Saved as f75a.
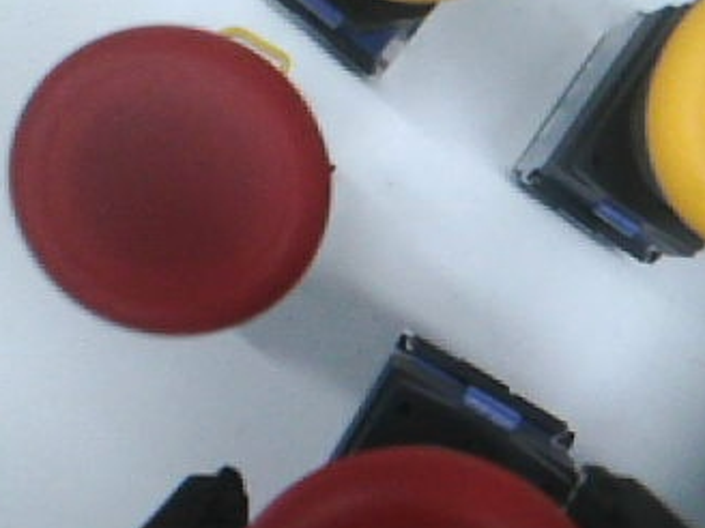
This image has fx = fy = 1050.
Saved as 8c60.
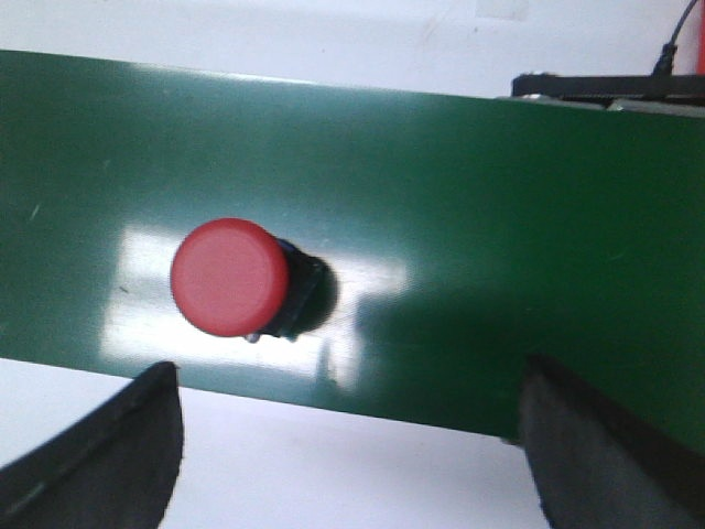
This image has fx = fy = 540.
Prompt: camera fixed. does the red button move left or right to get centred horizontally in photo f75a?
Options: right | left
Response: right

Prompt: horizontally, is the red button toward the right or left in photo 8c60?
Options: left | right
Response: left

